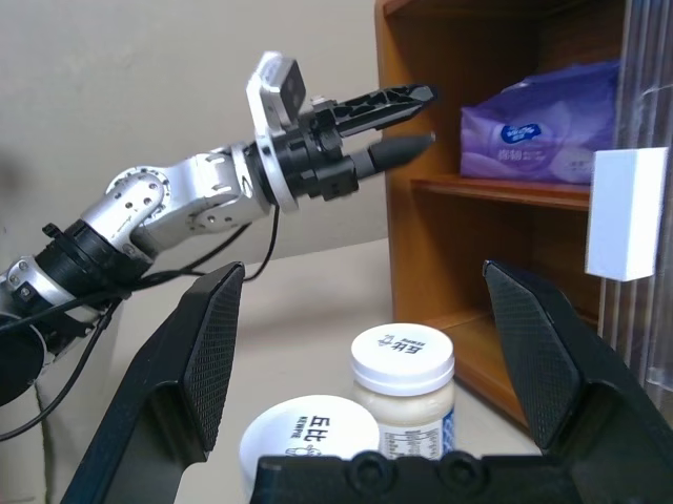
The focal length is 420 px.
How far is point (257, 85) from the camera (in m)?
0.31
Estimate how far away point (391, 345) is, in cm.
23.3
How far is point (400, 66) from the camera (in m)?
0.34
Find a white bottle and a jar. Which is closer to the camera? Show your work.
White bottle: at (403, 361), depth ~ 21.8 cm
Jar: at (309, 425), depth ~ 17.5 cm
Comparison: 17.5 < 21.8
Closer: jar
